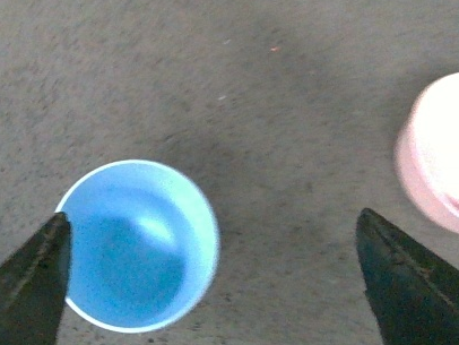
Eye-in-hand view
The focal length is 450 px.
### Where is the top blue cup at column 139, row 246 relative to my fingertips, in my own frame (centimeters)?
3.2 cm to the left, 14.4 cm down and 13.5 cm forward

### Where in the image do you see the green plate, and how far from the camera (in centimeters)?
not in this picture

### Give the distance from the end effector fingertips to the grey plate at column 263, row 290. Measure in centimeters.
not found

